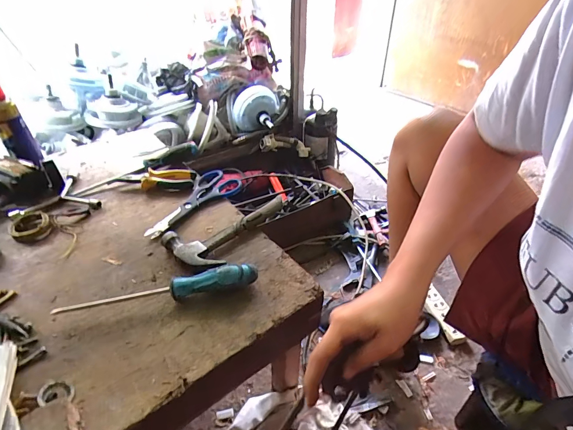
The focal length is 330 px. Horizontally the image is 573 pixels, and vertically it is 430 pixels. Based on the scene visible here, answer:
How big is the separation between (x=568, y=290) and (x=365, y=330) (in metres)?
0.158

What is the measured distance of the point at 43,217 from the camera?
0.550 metres

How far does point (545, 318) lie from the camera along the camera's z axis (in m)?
0.251

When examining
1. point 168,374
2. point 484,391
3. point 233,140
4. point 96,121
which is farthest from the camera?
point 233,140

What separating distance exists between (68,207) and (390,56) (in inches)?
77.72

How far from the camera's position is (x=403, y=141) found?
1.726 feet

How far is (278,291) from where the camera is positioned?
0.449 m

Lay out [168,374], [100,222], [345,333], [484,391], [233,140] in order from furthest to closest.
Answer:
[233,140], [100,222], [484,391], [168,374], [345,333]

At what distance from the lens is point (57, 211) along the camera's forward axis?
55.7cm

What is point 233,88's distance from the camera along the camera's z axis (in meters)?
1.051

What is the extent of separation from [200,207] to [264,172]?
1.542 feet

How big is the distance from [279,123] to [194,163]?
296 mm

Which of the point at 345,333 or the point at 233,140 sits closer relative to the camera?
the point at 345,333

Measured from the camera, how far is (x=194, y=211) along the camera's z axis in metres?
0.577

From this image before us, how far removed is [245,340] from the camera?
394 millimetres

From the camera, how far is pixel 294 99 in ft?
3.678

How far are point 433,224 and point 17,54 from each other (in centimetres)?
113.7

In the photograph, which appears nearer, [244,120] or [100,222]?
[100,222]

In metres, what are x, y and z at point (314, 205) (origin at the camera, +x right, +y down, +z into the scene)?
(0.078, -0.025, 0.944)

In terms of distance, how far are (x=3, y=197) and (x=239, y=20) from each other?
0.869 metres

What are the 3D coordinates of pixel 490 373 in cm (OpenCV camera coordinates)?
(29.9, 23.2, 49.0)

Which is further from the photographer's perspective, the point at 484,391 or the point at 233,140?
the point at 233,140

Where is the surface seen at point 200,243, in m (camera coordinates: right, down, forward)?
(-0.126, 0.042, 0.493)
